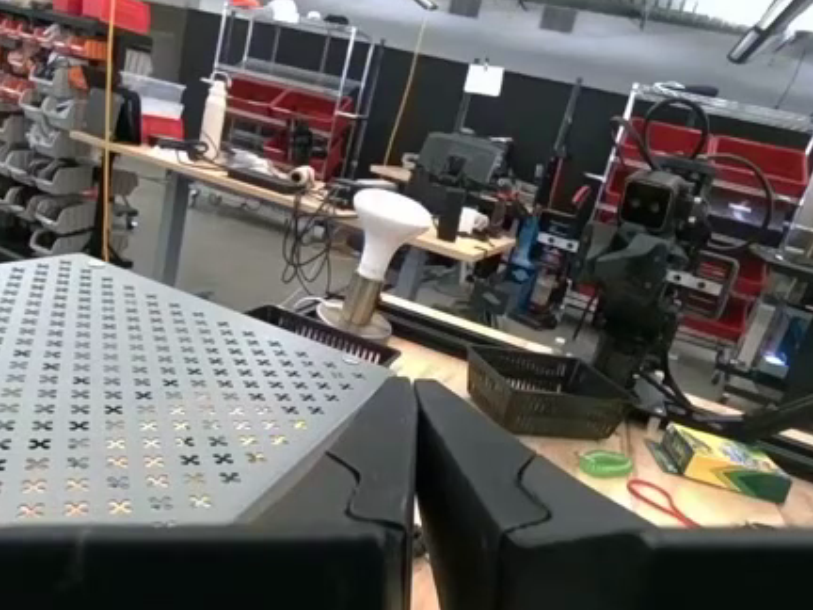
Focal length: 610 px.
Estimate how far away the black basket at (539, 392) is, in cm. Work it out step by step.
Real size: about 16.4 cm
Opposite edges: (470, 388), (629, 400)
Size in the image = sqrt((629 - 470)^2 + (400 - 388)^2) = 159 px
Depth = focal length * real size / size in the image = 610 * 16.4 / 159 = 62.9 cm
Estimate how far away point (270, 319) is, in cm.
73.9
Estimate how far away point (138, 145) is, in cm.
247.1
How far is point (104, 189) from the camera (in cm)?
264.3
